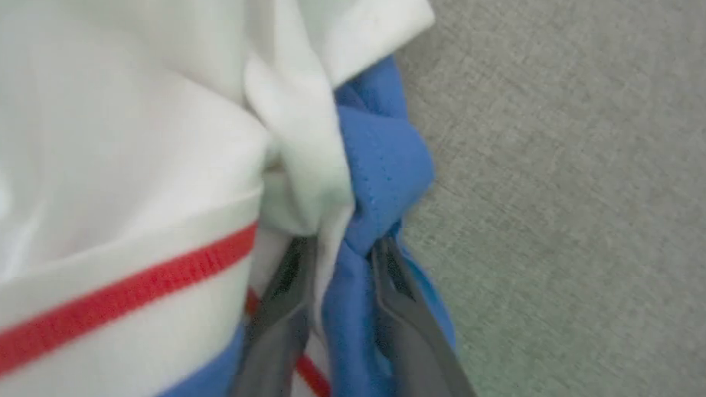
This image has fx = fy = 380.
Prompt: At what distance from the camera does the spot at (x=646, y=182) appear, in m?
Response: About 0.117 metres from the camera.

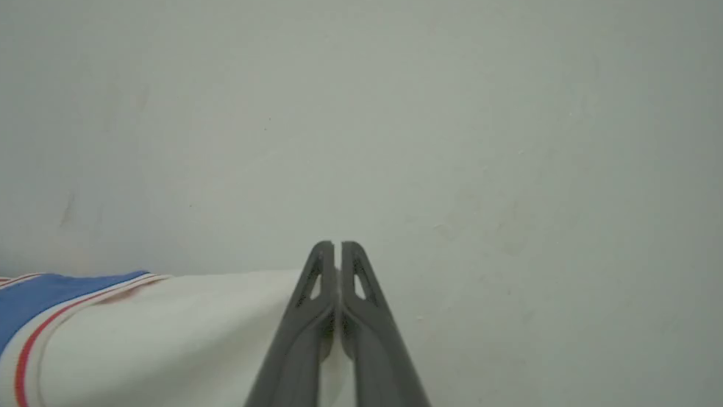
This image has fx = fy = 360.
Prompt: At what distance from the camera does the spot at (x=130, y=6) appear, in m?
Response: About 0.167 metres from the camera.

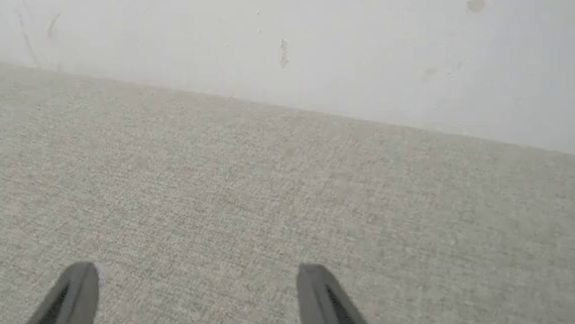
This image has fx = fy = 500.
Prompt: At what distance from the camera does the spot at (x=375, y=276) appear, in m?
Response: About 0.157 metres from the camera.

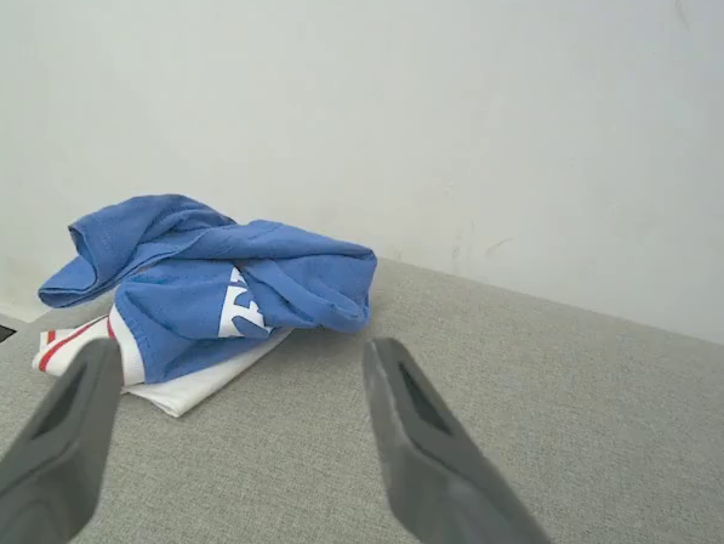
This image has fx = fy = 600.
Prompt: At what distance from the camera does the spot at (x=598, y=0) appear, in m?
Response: About 0.532 metres from the camera.

